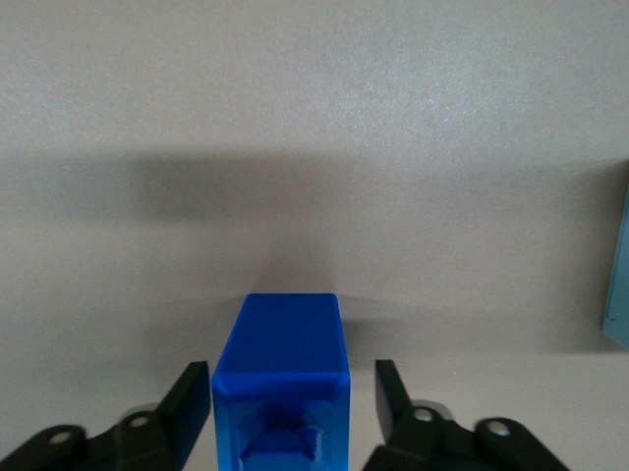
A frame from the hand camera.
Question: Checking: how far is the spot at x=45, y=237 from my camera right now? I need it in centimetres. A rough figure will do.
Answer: 18 centimetres

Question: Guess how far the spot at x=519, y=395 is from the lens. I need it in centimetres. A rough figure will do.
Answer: 20 centimetres

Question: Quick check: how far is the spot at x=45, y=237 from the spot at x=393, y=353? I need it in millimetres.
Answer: 179 millimetres

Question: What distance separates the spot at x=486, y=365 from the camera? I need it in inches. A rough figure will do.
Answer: 8 inches

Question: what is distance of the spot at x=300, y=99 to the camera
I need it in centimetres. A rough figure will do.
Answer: 17 centimetres

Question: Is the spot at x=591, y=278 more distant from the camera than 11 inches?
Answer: no

